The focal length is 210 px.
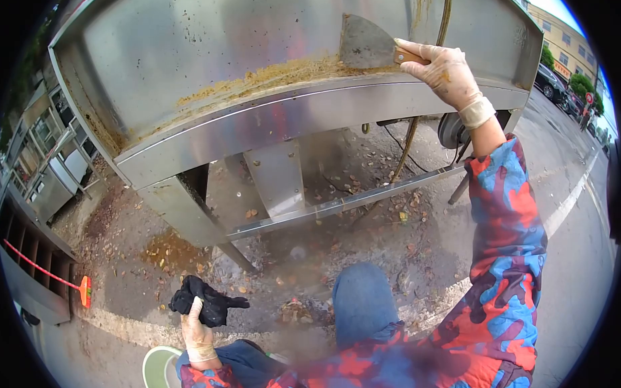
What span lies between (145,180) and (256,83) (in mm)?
283

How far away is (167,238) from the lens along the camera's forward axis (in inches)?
41.56

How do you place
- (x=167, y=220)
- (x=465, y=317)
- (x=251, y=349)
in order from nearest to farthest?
(x=465, y=317)
(x=167, y=220)
(x=251, y=349)

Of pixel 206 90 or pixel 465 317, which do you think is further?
pixel 206 90

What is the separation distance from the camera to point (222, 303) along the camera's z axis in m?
0.362

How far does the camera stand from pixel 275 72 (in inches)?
11.38

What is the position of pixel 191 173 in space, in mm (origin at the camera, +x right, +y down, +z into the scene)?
(-466, -81, 706)

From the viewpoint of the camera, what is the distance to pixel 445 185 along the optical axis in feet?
3.660

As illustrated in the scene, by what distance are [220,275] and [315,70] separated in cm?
98.2

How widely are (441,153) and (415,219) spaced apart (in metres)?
0.660

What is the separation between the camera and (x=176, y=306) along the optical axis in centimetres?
30.5

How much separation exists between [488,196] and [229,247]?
77.6cm

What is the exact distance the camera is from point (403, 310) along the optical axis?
2.449 ft

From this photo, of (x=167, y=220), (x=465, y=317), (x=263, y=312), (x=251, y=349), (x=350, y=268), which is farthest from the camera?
(x=263, y=312)

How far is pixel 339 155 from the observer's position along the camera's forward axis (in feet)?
4.415

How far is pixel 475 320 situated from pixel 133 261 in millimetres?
1593

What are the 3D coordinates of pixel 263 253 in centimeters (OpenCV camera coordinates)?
(-23.2, 29.9, 97.5)

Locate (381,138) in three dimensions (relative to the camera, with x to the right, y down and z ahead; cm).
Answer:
(52.5, -40.9, 141.8)

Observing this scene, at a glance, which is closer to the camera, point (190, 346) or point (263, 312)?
point (190, 346)

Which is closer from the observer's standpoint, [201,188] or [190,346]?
[190,346]

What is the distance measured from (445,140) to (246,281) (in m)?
1.037

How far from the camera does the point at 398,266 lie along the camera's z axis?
877 millimetres

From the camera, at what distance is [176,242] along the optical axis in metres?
1.046
